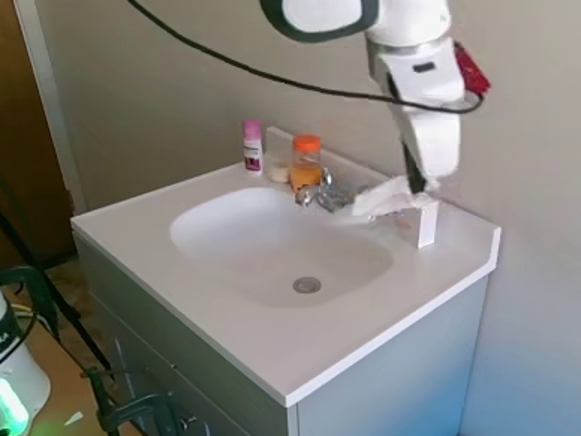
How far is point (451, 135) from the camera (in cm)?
59.3
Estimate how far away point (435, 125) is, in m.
0.583
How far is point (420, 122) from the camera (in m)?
0.580
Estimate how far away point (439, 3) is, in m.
0.557
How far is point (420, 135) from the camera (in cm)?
58.6
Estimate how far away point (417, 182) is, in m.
0.741
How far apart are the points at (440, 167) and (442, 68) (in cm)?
9.7
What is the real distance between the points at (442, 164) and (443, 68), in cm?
9.4
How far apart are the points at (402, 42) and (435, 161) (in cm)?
11.9
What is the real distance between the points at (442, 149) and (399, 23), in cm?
12.6
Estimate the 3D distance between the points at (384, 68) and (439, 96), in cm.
6.6
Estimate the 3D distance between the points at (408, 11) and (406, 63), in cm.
4.8
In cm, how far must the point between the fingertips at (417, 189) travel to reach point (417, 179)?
2.9
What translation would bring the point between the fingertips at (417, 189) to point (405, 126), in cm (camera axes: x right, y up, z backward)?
-2.3, 5.0, 11.6
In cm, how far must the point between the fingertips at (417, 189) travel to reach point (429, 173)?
14.6
